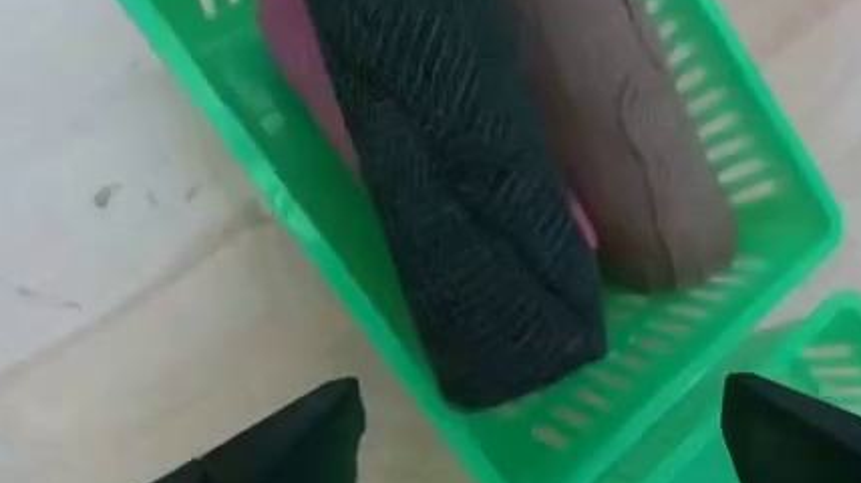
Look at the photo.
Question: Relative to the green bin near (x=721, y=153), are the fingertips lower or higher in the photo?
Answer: Lower.

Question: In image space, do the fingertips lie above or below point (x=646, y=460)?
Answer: Above.

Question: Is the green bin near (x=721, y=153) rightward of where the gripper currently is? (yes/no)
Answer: Yes.

